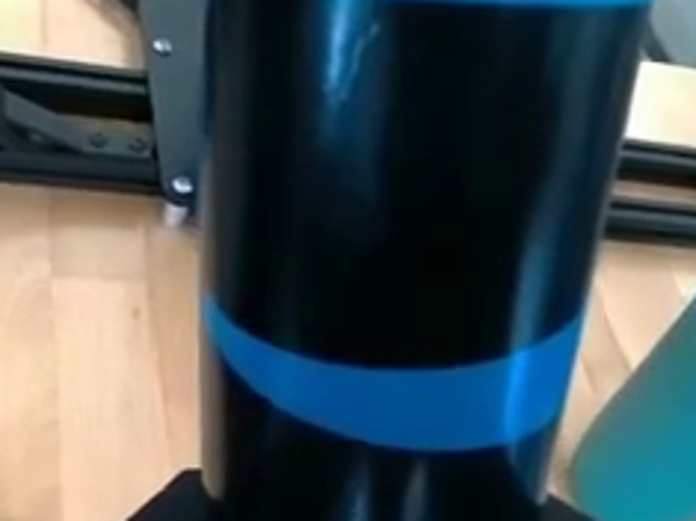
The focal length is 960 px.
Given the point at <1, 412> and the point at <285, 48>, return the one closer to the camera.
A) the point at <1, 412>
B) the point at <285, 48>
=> B
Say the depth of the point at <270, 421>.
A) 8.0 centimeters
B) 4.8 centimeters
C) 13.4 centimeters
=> A
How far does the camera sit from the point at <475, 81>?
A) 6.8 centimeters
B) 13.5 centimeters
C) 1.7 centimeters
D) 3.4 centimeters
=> A
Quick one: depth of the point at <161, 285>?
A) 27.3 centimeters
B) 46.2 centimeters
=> B
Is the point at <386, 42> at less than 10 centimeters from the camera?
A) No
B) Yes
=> B
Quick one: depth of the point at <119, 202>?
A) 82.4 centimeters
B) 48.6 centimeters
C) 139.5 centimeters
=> B
